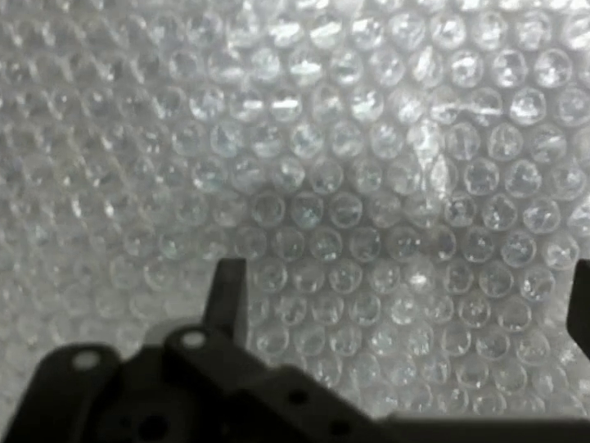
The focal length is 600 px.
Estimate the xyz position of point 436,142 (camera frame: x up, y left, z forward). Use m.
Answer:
(0.024, -0.043, 0.181)

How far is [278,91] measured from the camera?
0.183 meters

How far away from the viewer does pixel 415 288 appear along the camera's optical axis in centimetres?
19.2

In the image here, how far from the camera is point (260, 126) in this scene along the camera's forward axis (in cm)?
18.6

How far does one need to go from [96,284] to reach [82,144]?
0.047 meters

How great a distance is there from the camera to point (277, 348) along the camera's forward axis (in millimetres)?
202

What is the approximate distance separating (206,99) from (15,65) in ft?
0.206

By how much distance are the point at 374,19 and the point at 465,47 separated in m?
0.028

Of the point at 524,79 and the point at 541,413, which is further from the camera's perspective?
the point at 541,413

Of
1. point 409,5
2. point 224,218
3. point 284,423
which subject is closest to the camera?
point 284,423

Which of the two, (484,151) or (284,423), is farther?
(484,151)

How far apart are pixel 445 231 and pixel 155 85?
0.332 feet

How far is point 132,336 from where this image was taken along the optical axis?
0.206 meters

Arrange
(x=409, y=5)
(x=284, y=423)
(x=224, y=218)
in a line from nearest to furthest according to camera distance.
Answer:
1. (x=284, y=423)
2. (x=409, y=5)
3. (x=224, y=218)

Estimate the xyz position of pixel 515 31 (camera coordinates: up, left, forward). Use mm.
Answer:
(54, -63, 171)

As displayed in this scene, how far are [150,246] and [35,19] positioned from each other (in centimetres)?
8.0

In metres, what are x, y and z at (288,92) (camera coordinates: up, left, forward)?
(0.040, 0.002, 0.183)

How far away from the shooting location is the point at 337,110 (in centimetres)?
18.2

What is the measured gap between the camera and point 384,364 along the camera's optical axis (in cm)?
19.9

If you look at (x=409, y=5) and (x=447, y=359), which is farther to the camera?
(x=447, y=359)

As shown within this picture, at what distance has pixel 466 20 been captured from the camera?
172 mm

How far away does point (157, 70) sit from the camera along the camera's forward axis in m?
0.186
